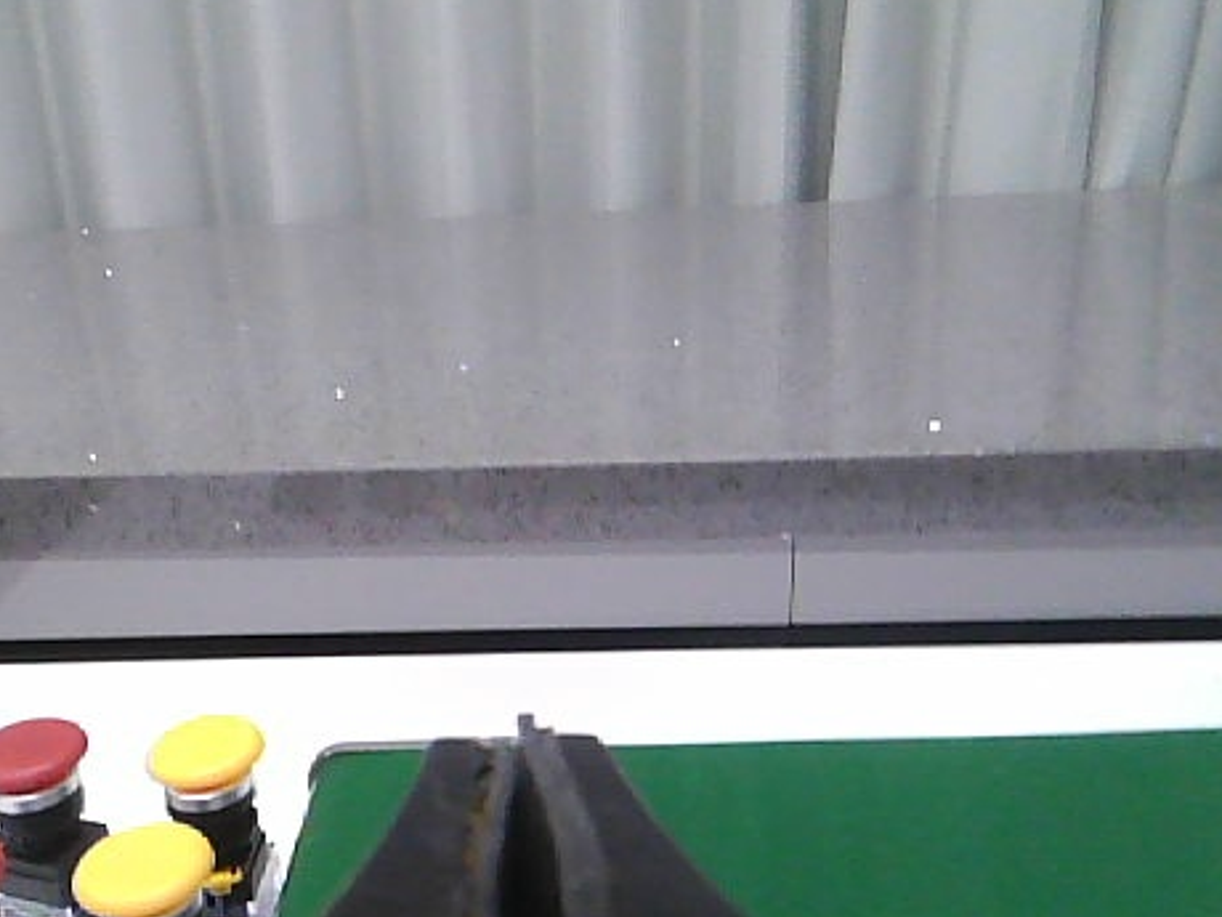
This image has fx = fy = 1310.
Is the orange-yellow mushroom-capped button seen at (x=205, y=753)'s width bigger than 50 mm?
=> No.
